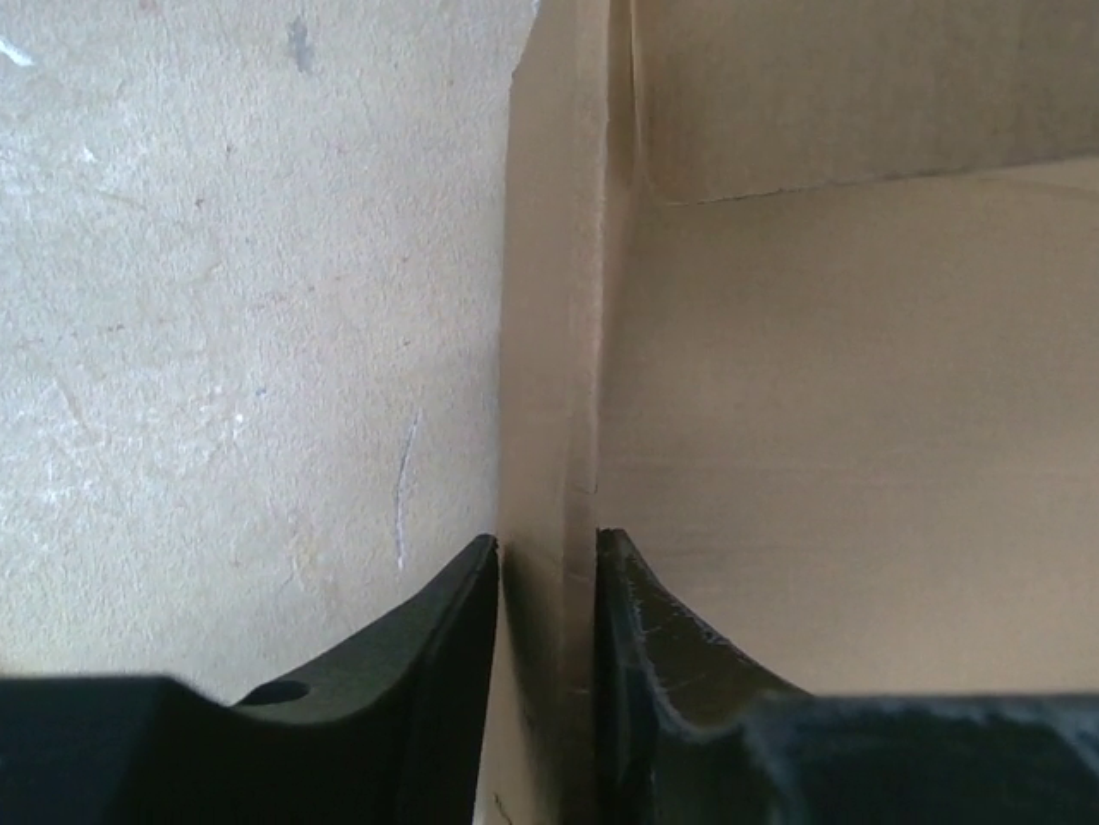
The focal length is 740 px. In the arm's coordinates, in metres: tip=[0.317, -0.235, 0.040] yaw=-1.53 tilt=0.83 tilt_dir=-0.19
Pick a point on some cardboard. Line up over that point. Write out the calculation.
Cardboard: at (910, 396)
Spot straight below the gripper: (528, 517)
Offset right in the image ≈ 0.102 m
Offset up in the image ≈ 0.029 m
Image right, in the arm's axes = (cos(yaw), sin(yaw)) = (cos(-1.53), sin(-1.53)) = (0.041, -0.999)
Image up, in the arm's axes = (-sin(yaw), cos(yaw)) = (0.999, 0.041)
Move = offset right · image right + offset up · image up = 0.102 · (0.041, -0.999) + 0.029 · (0.999, 0.041) = (0.033, -0.101) m
New position = tip + move = (0.317, -0.235) + (0.033, -0.101) = (0.350, -0.336) m
Distance to move = √(0.033² + (-0.101)²) = 0.106 m
Lined up to begin with (within 0.02 m)? 0.106 ≥ 0.02, so no
